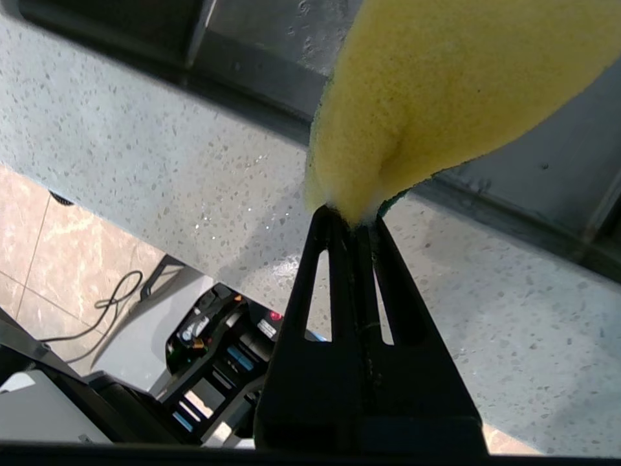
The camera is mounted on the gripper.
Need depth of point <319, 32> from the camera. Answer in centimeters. Around 42.6 centimeters.
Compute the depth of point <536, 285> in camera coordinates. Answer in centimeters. Estimated at 21.8 centimeters.
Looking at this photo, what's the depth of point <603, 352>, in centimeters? Approximately 21.3 centimeters.
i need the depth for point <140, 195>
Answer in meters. That's 0.269 meters.
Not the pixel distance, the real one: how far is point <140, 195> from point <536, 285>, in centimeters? About 24.0 centimeters.
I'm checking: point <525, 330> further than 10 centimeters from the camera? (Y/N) Y
